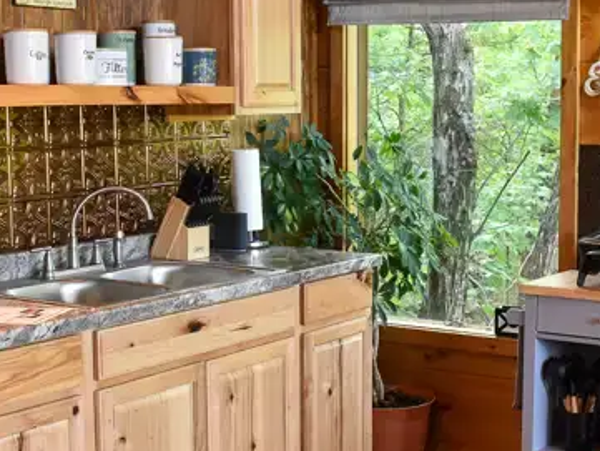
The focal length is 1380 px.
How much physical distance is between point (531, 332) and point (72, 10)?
5.36 ft

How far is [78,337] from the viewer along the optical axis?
3.23 m

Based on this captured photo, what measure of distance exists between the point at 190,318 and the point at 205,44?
98cm

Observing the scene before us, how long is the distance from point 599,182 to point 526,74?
1.49 feet

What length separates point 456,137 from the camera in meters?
4.76

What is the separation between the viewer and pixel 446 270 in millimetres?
4838

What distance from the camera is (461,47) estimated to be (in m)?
4.73

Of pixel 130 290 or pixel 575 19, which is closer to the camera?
pixel 130 290

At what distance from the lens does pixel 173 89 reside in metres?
3.92

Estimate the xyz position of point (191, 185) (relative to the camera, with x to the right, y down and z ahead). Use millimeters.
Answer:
(-327, -120, 4195)

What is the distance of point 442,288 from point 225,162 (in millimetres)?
912

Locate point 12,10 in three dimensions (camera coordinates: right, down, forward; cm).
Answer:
(-77, -58, 376)

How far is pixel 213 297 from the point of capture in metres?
3.63

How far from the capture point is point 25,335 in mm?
3064

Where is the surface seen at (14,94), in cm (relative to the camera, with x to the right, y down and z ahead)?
(-71, -32, 344)

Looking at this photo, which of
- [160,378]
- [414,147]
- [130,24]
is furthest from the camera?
[414,147]

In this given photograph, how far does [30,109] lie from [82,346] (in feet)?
2.82

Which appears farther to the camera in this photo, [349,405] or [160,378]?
[349,405]

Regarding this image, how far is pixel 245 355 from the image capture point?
379cm

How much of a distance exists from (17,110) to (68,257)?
441 mm

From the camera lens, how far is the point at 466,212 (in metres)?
4.78

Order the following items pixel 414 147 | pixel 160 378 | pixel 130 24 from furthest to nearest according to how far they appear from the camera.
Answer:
pixel 414 147
pixel 130 24
pixel 160 378
